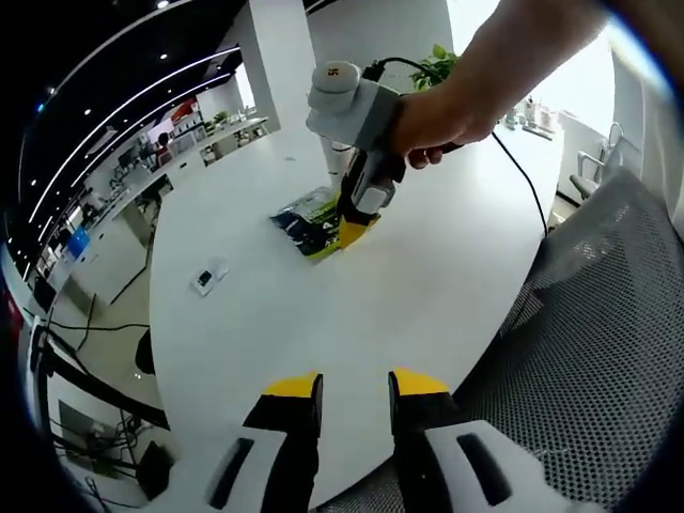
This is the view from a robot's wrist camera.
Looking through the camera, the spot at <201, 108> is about 134 in away.
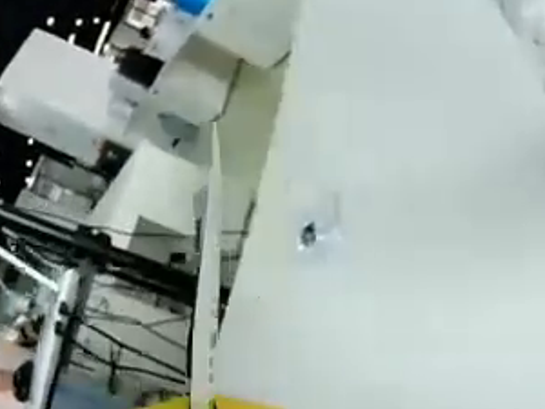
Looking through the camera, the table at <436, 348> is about 8 in away.
